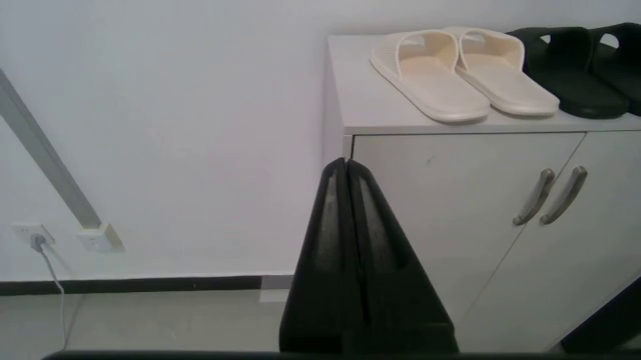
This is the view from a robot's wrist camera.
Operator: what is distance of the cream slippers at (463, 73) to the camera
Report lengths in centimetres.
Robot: Somewhere near 32.2 cm.
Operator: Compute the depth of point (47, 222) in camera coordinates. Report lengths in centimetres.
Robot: I'd estimate 64.9 cm.
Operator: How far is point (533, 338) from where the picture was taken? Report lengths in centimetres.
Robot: I'd estimate 58.9 cm.
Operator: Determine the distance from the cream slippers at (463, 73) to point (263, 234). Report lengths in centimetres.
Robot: Somewhere around 51.2 cm.
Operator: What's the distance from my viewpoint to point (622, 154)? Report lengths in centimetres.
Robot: It's about 30.7 cm away.
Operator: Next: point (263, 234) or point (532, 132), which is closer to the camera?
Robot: Closer: point (532, 132)
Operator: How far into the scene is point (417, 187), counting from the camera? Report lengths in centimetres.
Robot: 31.3 cm or so.
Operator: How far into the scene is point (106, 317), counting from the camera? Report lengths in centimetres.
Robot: 77.1 cm, roughly.
